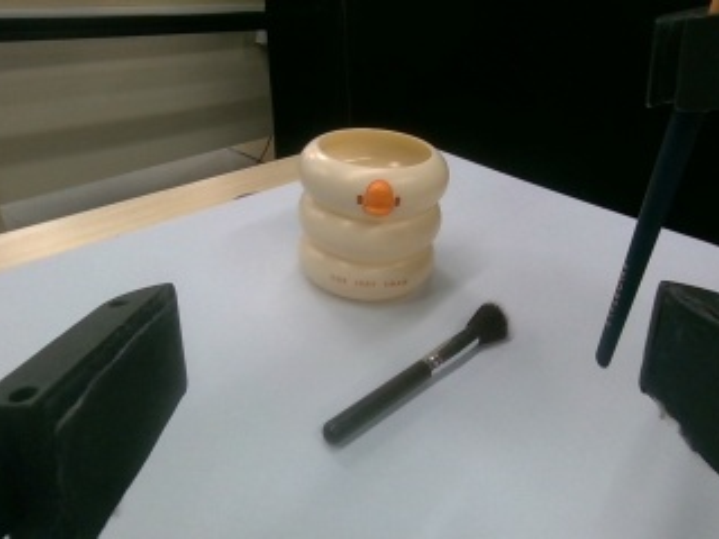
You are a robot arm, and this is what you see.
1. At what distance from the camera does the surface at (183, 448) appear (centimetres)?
23.6 centimetres
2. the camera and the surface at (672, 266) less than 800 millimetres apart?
yes
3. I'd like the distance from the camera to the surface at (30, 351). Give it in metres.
0.283 metres
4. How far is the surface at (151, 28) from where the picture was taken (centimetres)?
102.3 centimetres
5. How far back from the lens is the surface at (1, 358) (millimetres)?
277 millimetres
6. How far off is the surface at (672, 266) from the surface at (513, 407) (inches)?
9.8 inches
